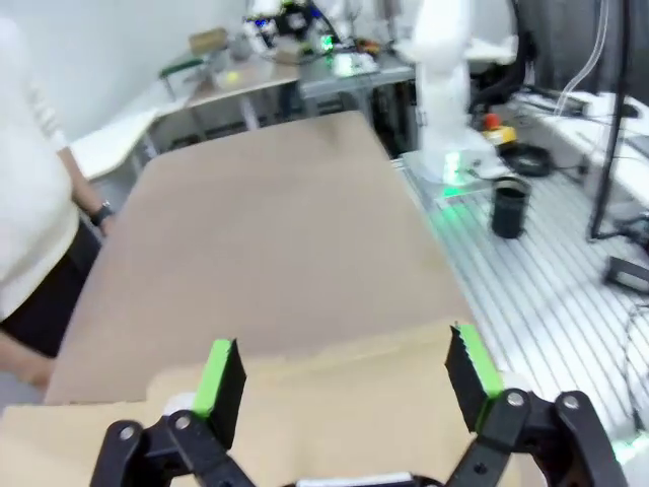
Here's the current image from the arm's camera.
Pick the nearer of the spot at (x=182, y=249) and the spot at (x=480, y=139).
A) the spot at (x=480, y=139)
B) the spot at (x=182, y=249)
B)
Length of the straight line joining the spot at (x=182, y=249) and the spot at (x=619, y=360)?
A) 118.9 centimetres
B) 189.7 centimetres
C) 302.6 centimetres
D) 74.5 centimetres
D)
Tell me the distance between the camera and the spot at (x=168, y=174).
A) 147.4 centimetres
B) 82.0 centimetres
B)
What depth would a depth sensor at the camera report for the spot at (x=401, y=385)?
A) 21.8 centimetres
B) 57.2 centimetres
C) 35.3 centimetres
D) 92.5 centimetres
C)
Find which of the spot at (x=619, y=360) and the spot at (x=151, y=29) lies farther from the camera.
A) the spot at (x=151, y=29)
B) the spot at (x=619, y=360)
A)
